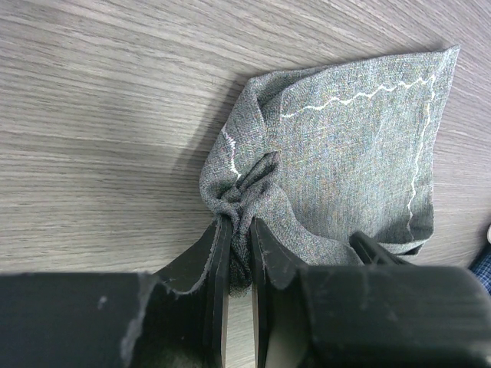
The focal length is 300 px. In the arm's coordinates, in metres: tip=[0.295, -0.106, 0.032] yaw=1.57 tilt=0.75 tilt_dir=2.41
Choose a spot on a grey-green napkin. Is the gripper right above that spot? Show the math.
Grey-green napkin: at (345, 160)
Where the gripper would land: (239, 222)
Error right in the picture: about 0.099 m
Error up in the picture: about 0.014 m
Picture right, in the arm's axes = (cos(yaw), sin(yaw)) = (cos(1.57), sin(1.57)) = (0.001, 1.000)
Picture up, in the arm's axes = (-sin(yaw), cos(yaw)) = (-1.000, 0.001)
Move = error right * picture right + error up * picture up = 0.099 * (0.001, 1.000) + 0.014 * (-1.000, 0.001) = (-0.014, 0.099) m
Goal = tip + move = (0.295, -0.106) + (-0.014, 0.099) = (0.281, -0.007) m
Distance to move = sqrt((-0.014)^2 + 0.099^2) = 0.100 m
Lined up (within 0.02 m)? 0.100 >= 0.02, so no
